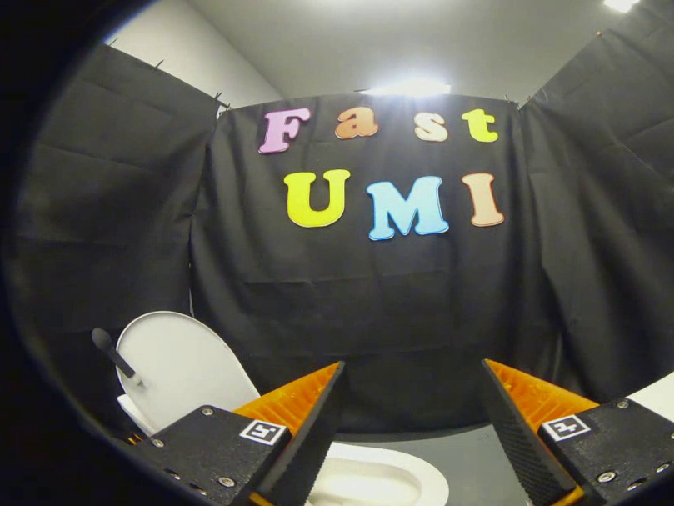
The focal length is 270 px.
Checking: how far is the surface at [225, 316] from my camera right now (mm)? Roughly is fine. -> The surface at [225, 316] sits about 1196mm away.
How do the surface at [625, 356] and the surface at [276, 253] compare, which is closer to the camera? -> The surface at [625, 356].
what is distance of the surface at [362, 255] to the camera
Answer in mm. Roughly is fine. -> It's 1184mm away.
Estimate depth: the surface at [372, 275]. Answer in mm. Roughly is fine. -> The camera is 1154mm from the surface at [372, 275].
